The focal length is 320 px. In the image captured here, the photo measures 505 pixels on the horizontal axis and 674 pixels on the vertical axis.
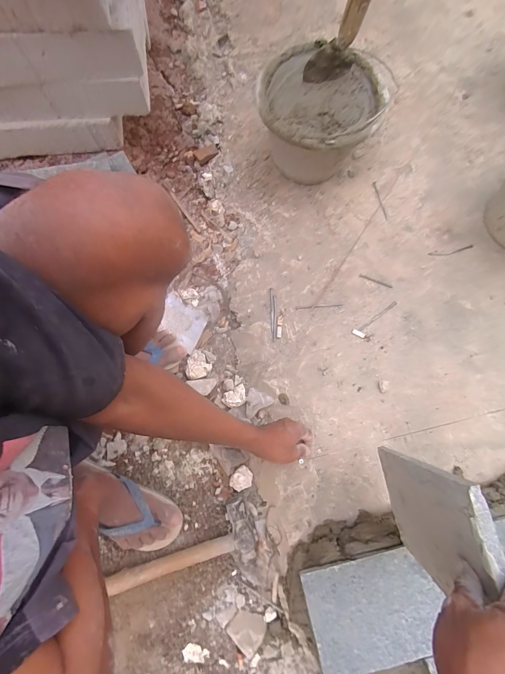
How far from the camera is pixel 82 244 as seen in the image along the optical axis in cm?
21.8

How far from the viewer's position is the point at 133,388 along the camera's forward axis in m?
0.328

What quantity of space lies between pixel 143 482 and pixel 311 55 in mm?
905

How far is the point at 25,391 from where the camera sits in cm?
21.1

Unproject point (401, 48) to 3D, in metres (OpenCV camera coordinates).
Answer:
(0.394, -0.761, 0.834)

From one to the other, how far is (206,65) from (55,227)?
34.09 inches

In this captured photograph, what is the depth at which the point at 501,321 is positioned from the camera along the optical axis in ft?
2.197

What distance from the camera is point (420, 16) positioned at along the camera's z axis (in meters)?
0.872

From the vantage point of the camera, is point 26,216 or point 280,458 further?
point 280,458

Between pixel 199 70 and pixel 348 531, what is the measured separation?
1100mm

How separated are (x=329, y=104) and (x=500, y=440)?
72.5 centimetres

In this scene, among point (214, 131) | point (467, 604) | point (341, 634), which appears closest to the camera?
point (467, 604)

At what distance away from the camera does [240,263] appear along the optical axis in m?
0.728

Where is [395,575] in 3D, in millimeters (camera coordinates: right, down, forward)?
(226, 378, 501)

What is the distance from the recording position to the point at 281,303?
690 mm

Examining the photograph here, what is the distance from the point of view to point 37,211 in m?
0.222

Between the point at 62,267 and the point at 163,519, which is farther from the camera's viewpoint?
the point at 163,519

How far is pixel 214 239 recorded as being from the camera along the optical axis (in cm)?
73.6

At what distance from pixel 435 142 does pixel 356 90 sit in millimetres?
283

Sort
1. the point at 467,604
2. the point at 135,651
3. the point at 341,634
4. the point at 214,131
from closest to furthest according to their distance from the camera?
the point at 467,604 → the point at 341,634 → the point at 135,651 → the point at 214,131

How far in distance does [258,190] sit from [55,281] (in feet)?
2.065

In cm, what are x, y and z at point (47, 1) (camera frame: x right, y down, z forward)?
(-26.9, -44.1, 41.6)

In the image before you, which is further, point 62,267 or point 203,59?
point 203,59
